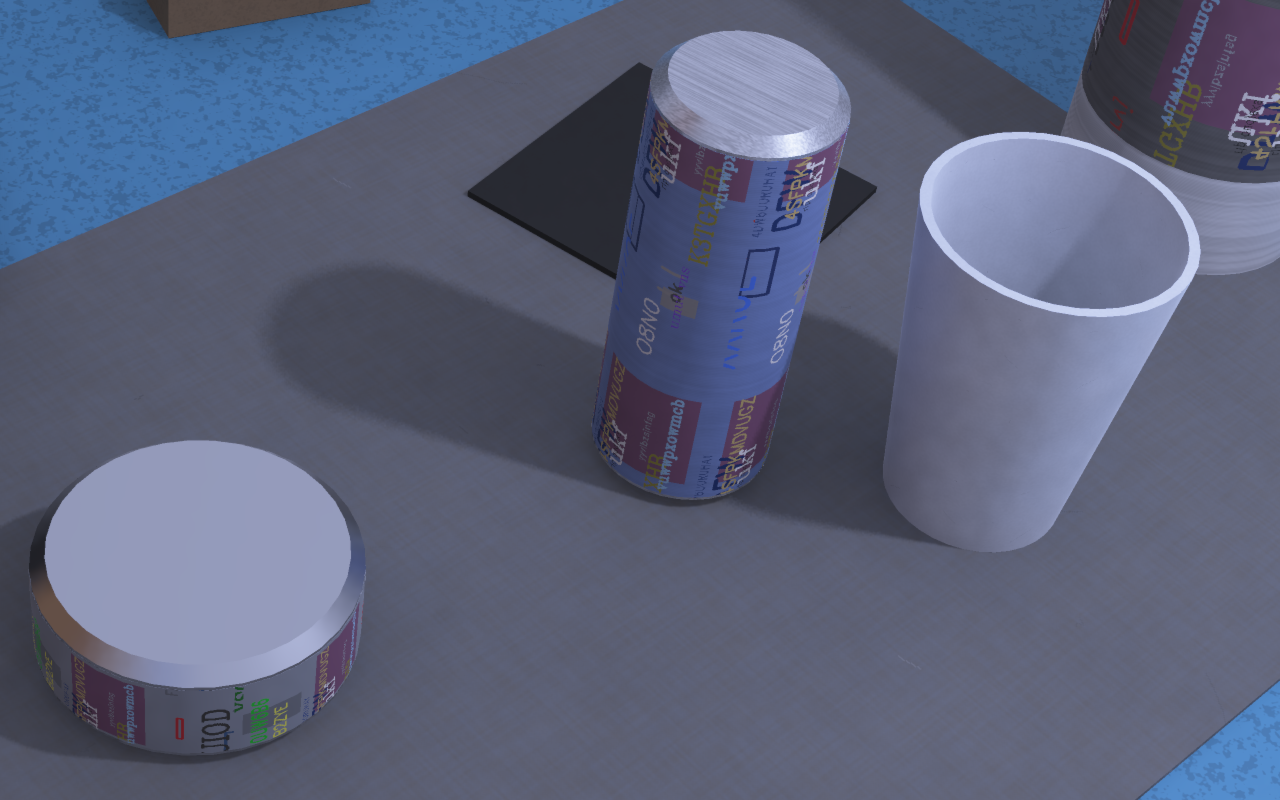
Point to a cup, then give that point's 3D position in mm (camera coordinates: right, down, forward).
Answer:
(1011, 357), at (98, -11, 625)

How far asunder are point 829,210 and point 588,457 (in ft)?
0.48

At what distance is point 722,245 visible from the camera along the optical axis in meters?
0.61

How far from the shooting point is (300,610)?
59.2cm

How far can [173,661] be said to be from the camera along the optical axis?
575 mm

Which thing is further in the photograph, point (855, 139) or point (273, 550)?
point (855, 139)

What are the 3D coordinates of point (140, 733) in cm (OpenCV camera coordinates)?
(-12.5, 8.3, 58.9)

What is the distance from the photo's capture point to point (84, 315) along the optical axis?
70.9cm

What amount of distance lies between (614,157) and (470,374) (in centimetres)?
11.8

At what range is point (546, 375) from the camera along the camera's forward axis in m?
0.72

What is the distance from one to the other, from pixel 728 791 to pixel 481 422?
5.73 inches

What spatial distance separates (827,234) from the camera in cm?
78.2

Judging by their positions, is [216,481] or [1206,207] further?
[1206,207]

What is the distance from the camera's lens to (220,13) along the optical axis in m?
0.82

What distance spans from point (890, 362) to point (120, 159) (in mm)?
257

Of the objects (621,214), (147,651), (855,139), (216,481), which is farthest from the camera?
(855,139)

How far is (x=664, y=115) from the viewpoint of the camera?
60.2 centimetres

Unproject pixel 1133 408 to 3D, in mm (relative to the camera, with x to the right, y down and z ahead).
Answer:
(155, 3, 743)
